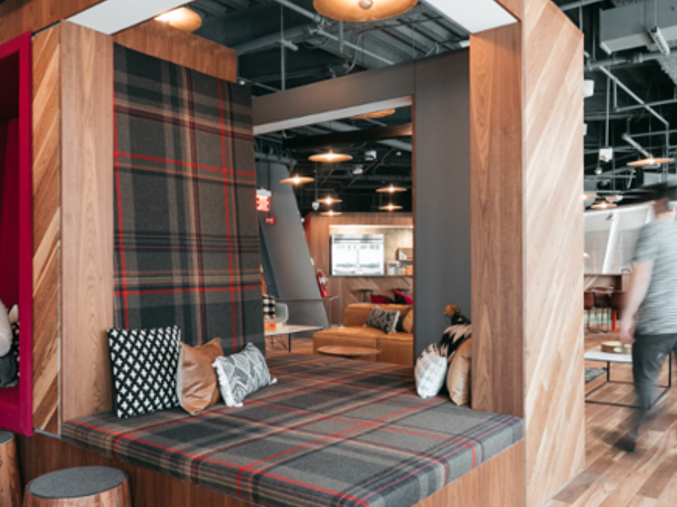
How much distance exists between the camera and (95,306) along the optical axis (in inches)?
125

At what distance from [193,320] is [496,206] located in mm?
1941

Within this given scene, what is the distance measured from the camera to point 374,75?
15.4 ft

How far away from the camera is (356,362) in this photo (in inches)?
191

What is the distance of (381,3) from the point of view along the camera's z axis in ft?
13.7

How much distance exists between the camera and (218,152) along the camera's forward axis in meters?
4.11

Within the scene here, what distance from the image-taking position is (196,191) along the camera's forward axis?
3.92 meters

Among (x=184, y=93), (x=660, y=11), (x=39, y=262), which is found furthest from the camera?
(x=660, y=11)

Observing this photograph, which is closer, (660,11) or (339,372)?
(339,372)

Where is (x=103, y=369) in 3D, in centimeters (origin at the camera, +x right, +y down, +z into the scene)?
(-127, 63, 318)

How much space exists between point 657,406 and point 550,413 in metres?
2.93

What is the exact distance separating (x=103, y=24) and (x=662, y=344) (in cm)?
400

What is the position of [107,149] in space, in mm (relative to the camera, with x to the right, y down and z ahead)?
(-1278, -575, 3295)

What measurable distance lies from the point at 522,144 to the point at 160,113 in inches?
83.4

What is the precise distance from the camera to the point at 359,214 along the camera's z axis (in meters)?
18.4

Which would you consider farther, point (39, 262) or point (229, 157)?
point (229, 157)

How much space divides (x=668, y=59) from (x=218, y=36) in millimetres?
4665

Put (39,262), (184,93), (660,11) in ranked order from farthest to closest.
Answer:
(660,11) > (184,93) > (39,262)

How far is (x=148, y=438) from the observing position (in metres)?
2.69

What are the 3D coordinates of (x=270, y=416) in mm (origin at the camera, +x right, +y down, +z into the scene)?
(-353, 843, 3112)

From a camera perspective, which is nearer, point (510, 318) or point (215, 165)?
point (510, 318)

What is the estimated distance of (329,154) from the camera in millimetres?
9825

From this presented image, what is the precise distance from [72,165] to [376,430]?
6.69 ft
